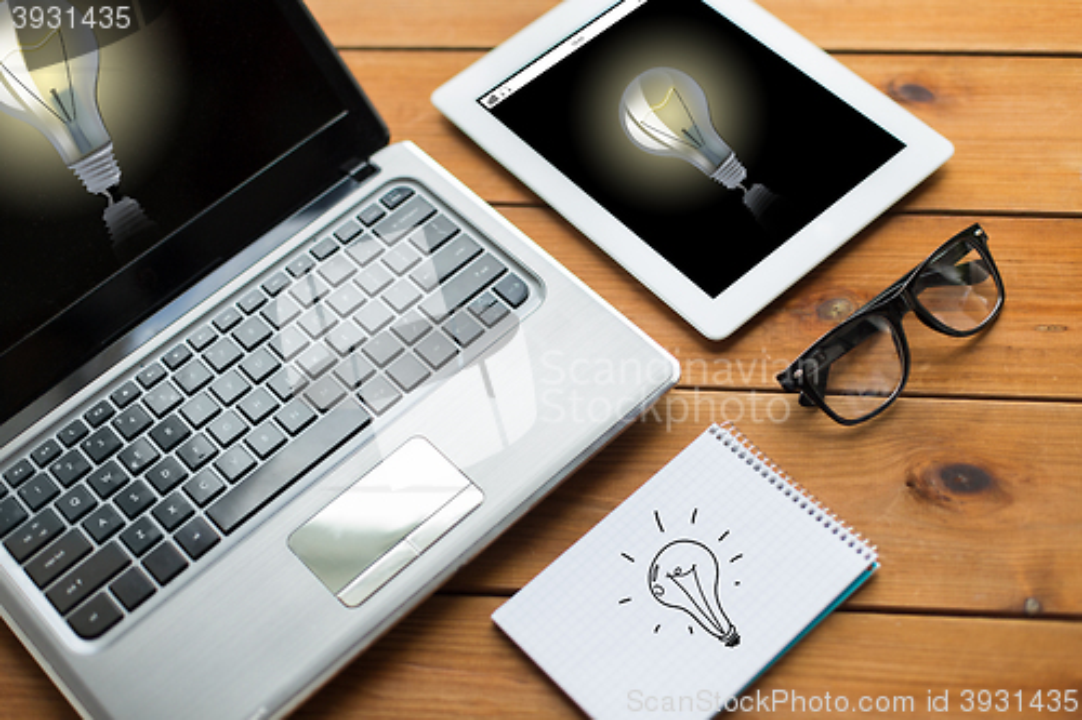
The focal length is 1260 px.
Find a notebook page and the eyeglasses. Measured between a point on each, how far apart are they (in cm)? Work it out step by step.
Notebook page: pixel (684, 617), depth ≈ 64.5 cm
Eyeglasses: pixel (879, 334), depth ≈ 71.6 cm
Gap across the image ≈ 18.9 cm
Depth gap = 71.6 - 64.5 = 7.1 cm
Straight-line distance = √(gap across the image² + depth gap²) = √(18.9² + 7.1²) = 20.2 cm
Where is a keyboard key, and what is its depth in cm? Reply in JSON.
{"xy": [288, 465], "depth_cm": 66.1}
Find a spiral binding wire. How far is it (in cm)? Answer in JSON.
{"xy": [793, 489], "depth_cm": 67.9}
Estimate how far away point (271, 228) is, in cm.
72.5
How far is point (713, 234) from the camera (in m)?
0.735
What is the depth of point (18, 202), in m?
0.639
